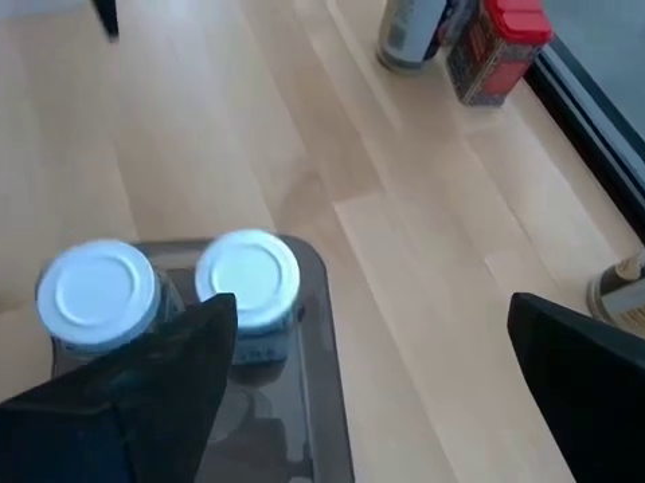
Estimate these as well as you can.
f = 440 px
Query: After releasing the round lid @ <97, 295>, which way in the camera image should the wrist move to get to the white lid @ <246, 269>, right or left?
Result: right
Query: From the camera's view, which side of the round lid @ <97, 295> faces away from the white lid @ <246, 269>, left or right, so a sideways reach there won't hit the white lid @ <246, 269>?
Result: left
